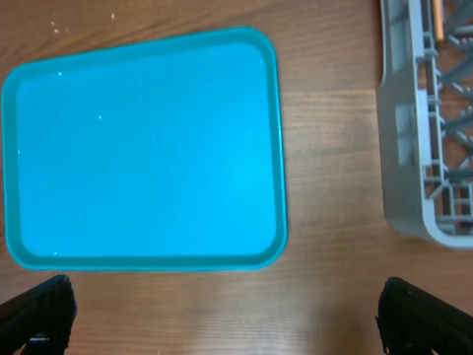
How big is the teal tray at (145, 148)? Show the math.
Physical size ≈ 30.5 cm
Edges: (138, 43), (148, 270)
Size in pixels = √((148 − 138)² + (270 − 43)²) = 227 px
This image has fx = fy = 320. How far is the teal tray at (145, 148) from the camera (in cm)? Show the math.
Depth = focal length × physical size / size in pixels = 320 × 30.5 / 227 = 43.0 cm
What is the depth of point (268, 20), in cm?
40.7
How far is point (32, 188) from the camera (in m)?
0.48
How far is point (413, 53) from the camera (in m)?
0.28
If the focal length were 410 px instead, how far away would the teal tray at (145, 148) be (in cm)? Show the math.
Depth = focal length × physical size / size in pixels = 410 × 30.5 / 227 = 55.1 cm
